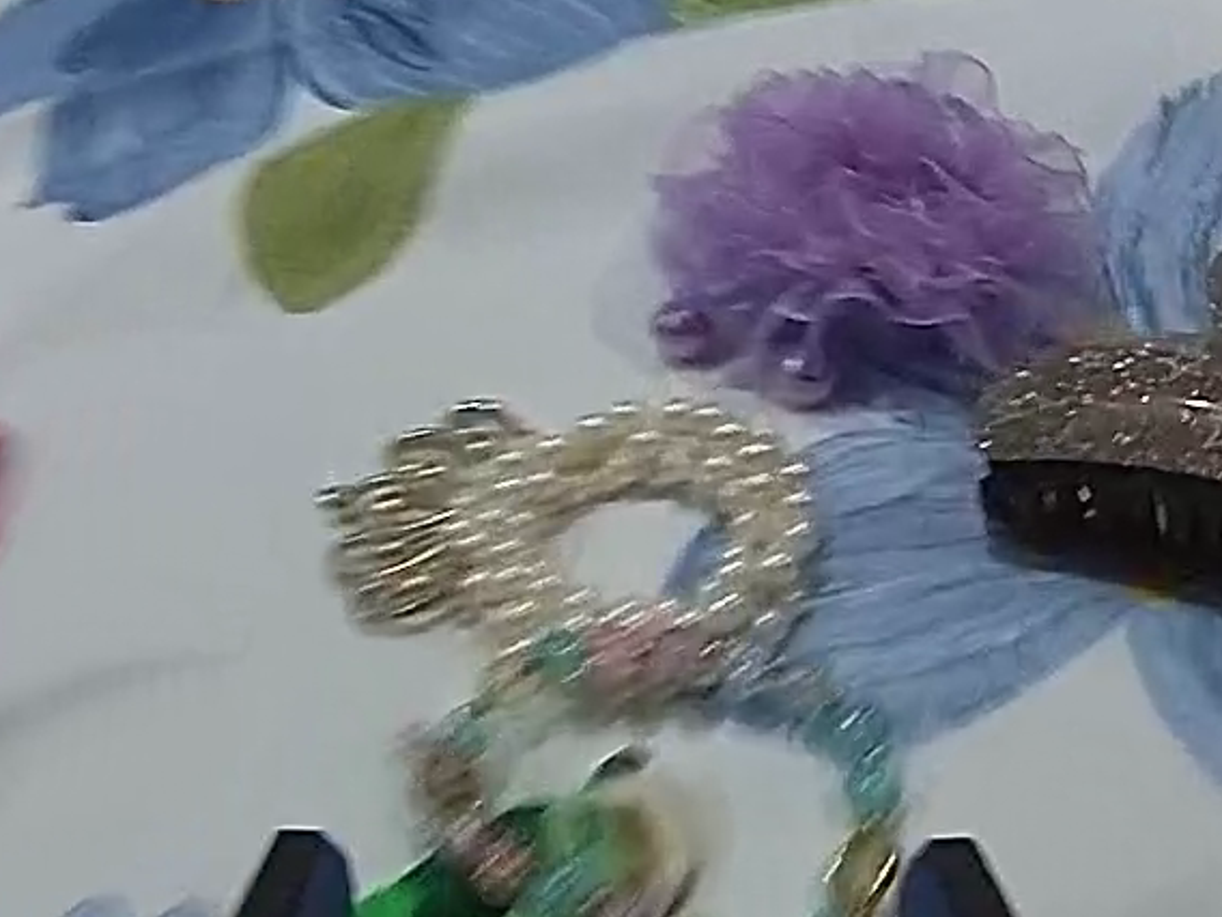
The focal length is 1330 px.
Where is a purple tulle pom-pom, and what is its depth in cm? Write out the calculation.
Position in the image: (870, 220)
Endpoints: (652, 254), (1094, 216)
Size in pixels = sqrt((1094 - 652)^2 + (254 - 216)^2) = 444 px
Physical size: about 8.0 cm
Distance from the camera = focal length * physical size / size in pixels = 1330 * 8.0 / 444 = 24.0 cm
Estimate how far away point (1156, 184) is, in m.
0.240
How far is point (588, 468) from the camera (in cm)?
22.9
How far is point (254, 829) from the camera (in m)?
0.202
